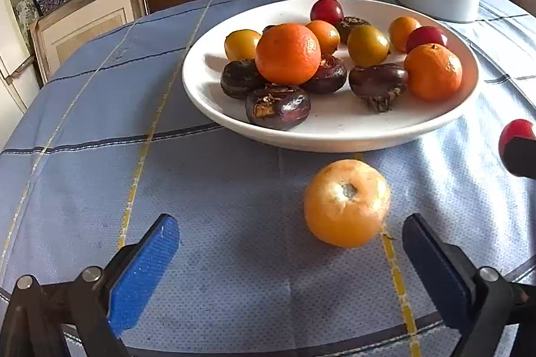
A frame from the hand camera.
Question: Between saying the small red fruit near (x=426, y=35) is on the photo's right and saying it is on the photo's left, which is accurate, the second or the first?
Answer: the first

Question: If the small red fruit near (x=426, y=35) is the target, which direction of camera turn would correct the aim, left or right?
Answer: right

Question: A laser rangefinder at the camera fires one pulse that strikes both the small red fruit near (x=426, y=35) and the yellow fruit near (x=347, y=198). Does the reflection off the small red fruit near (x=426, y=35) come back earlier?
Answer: no

